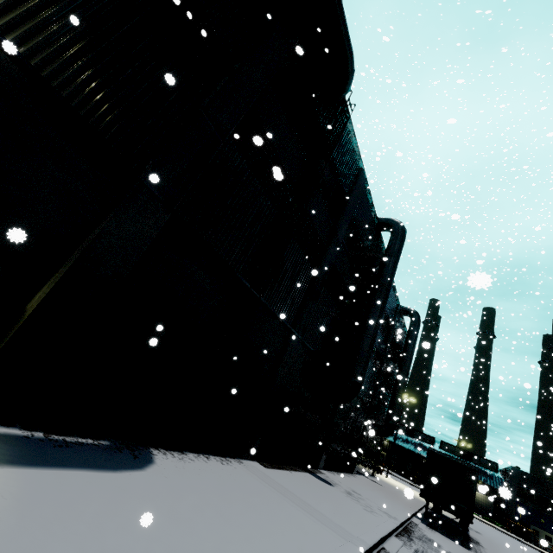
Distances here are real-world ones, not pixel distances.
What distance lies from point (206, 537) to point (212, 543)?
12 centimetres

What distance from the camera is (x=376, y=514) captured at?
36.9 ft

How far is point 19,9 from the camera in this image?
4.24 m

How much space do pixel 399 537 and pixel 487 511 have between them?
224 ft

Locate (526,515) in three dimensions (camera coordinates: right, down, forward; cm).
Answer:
(4289, 4096, 4741)

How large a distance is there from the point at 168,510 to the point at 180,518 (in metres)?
0.23

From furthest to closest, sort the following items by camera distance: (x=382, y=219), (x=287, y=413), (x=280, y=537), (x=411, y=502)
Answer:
(x=411, y=502)
(x=382, y=219)
(x=287, y=413)
(x=280, y=537)

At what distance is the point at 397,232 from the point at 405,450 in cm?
6828

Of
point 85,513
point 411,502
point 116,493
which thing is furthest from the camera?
point 411,502

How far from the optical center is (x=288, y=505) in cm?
735

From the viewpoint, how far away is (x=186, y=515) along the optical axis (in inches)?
177

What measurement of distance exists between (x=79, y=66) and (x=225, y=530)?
27.7 ft

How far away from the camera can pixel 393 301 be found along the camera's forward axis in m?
25.5

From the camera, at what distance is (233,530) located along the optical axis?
4.77 m

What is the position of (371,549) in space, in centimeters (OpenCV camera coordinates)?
(251, 724, 734)

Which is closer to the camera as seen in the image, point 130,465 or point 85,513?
point 85,513

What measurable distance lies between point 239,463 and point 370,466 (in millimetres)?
23052

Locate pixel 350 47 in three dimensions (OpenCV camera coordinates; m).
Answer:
(2.63, -8.17, 9.84)

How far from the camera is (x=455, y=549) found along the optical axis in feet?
44.5

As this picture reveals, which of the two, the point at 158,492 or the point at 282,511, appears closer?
the point at 158,492

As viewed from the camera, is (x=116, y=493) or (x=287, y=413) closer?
(x=116, y=493)

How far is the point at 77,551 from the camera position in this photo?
2855 mm

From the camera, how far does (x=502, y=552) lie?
2016 cm
